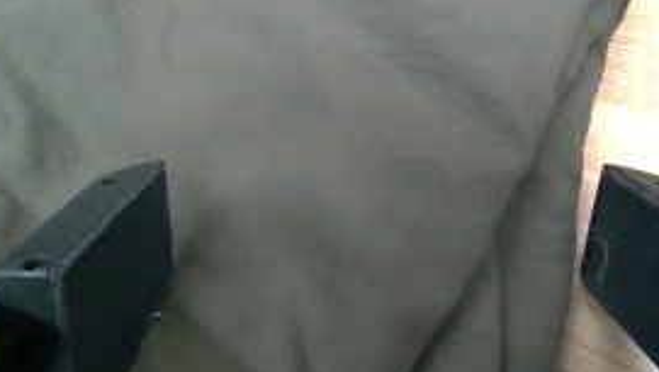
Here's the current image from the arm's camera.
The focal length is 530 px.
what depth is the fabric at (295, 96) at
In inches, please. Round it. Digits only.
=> 5
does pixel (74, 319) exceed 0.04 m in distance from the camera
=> Yep
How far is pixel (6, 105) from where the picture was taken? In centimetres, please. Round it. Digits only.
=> 13
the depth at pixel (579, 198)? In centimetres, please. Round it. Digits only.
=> 10
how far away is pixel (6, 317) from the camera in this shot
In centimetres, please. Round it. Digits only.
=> 6
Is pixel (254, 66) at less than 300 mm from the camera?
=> Yep
